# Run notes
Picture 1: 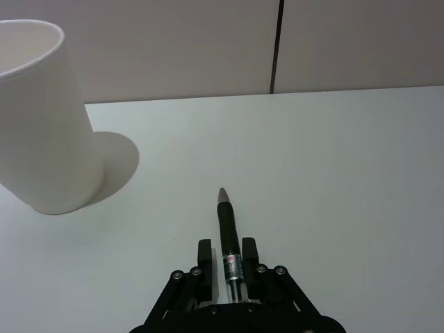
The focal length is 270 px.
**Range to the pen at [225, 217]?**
7.4 inches

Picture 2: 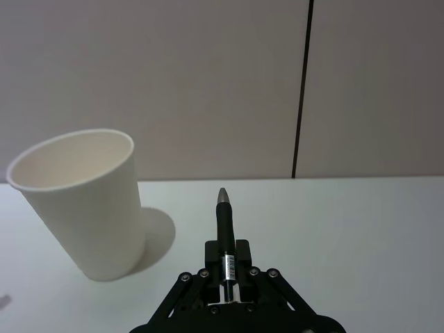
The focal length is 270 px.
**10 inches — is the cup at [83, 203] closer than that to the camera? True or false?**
true

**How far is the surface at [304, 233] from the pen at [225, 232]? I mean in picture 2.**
5.5 inches

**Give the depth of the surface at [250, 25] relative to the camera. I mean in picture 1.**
10.0 inches

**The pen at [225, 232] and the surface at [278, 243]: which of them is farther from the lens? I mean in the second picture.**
the surface at [278, 243]

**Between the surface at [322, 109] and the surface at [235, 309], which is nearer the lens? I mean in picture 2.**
the surface at [235, 309]

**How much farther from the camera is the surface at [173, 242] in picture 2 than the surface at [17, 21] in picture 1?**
4.2 inches

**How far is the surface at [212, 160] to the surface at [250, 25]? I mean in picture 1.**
5.2 inches

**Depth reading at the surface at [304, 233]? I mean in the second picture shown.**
10.9 inches

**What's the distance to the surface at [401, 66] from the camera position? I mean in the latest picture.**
10.6 inches

